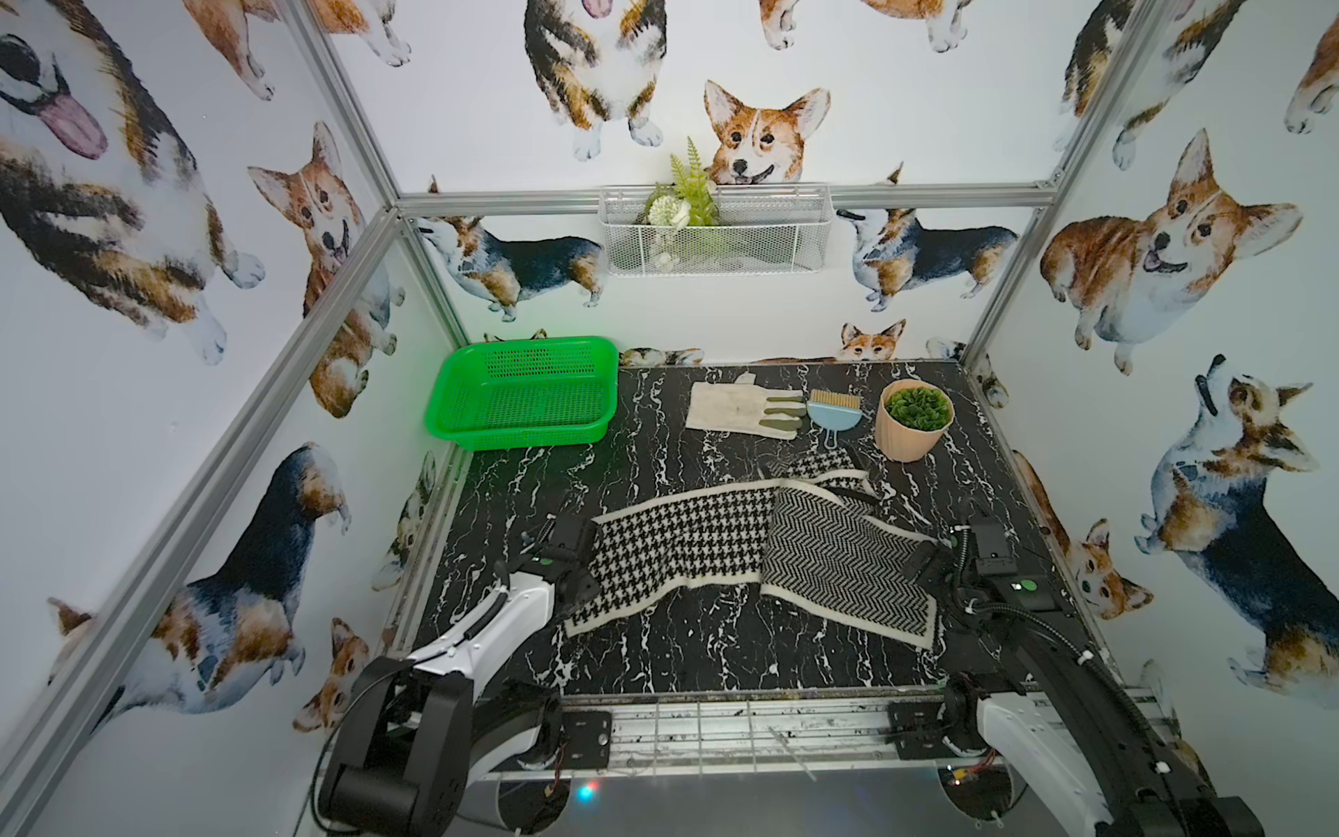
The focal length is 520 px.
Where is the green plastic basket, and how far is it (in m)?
(484, 394), 1.185 m
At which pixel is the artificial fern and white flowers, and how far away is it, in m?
(685, 205), 0.832 m
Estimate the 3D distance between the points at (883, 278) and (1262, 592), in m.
0.758
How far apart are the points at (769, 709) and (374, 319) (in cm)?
90.4
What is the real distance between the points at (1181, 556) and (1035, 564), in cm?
21.7
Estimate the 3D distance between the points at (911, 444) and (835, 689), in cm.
46.7
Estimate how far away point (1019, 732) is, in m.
0.590
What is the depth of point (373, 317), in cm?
88.7
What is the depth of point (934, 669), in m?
0.815
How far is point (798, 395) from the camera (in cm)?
117.5
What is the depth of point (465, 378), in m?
1.139
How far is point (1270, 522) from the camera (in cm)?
62.4
